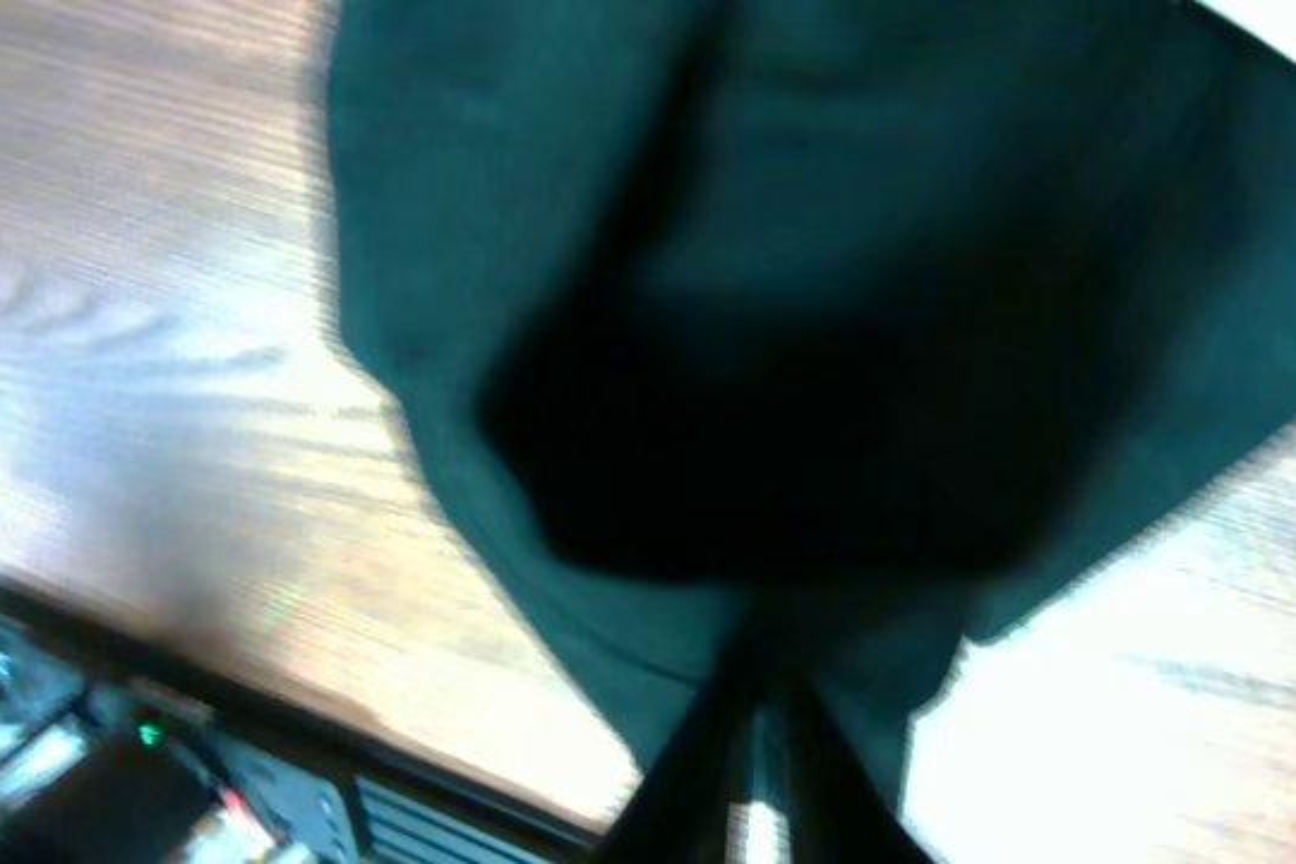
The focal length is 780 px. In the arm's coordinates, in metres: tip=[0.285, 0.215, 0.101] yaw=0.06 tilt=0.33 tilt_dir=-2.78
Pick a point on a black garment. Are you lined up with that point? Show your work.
Black garment: at (850, 286)
Spot straight below the gripper: (894, 373)
Offset right in the image ≈ -0.012 m
Offset up in the image ≈ 0.018 m
Image right, in the arm's axes = (cos(yaw), sin(yaw)) = (cos(0.06), sin(0.06)) = (0.998, 0.060)
Image up, in the arm's axes = (-sin(yaw), cos(yaw)) = (-0.060, 0.998)
Move = offset right × image right + offset up × image up = -0.012 × (0.998, 0.060) + 0.018 × (-0.060, 0.998) = (-0.013, 0.017) m
Target = tip + move = (0.285, 0.215) + (-0.013, 0.017) = (0.272, 0.232) m
Distance to move = √((-0.013)² + 0.017²) = 0.021 m
Lined up (within 0.02 m)? 0.021 ≥ 0.02, so no
